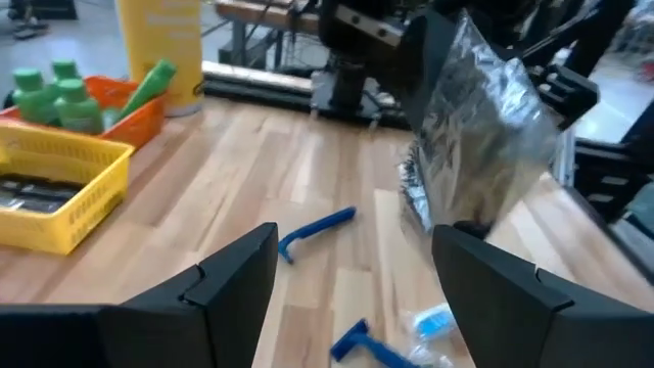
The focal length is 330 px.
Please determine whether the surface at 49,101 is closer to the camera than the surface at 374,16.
No

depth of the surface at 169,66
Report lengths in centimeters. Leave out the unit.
42.8

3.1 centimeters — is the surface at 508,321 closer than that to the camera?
No

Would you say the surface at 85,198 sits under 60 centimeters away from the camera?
Yes

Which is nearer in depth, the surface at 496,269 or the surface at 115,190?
surface at 496,269

